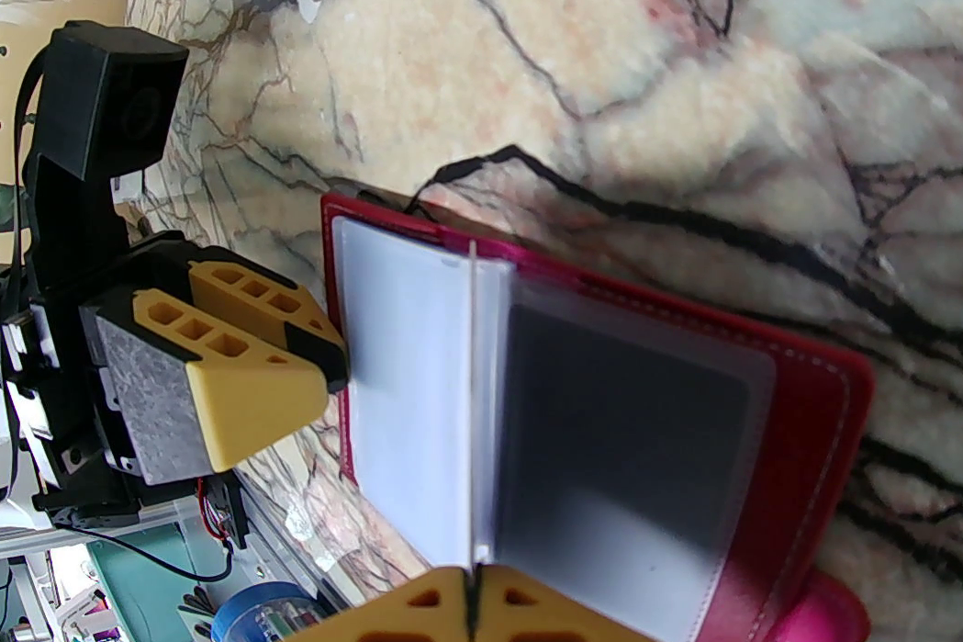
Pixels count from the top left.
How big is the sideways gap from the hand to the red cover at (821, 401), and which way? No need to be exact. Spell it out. right by five centimetres
